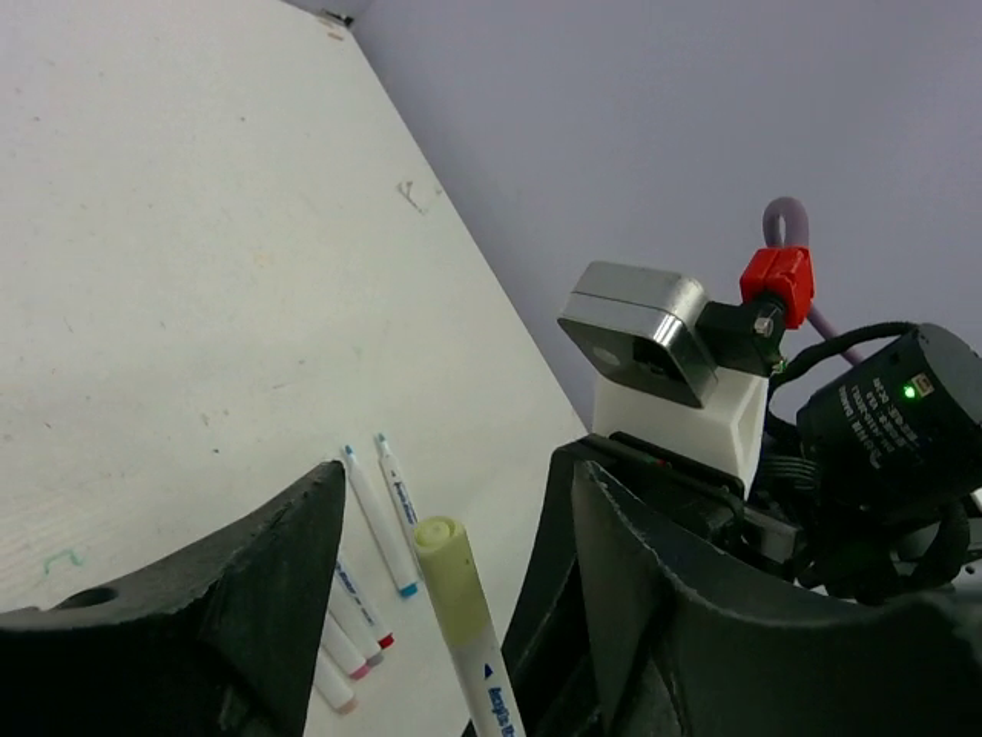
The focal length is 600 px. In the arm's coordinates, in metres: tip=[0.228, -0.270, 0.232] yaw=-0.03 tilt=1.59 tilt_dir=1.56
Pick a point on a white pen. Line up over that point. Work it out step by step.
White pen: pixel (396, 556)
Where the gripper would land: (106, 675)
Error right in the picture ≈ 0.147 m
Error up in the picture ≈ 0.107 m
Picture right, in the arm's axes = (cos(yaw), sin(yaw)) = (cos(-0.03), sin(-0.03)) = (1.000, -0.030)
Picture up, in the arm's axes = (-sin(yaw), cos(yaw)) = (0.030, 1.000)
Move = error right * picture right + error up * picture up = 0.147 * (1.000, -0.030) + 0.107 * (0.030, 1.000) = (0.150, 0.103) m
Goal = tip + move = (0.228, -0.270) + (0.150, 0.103) = (0.378, -0.167) m
Length of the move = sqrt(0.150^2 + 0.103^2) = 0.182 m
Lined up before the move (within 0.02 m)? 0.182 >= 0.02, so no
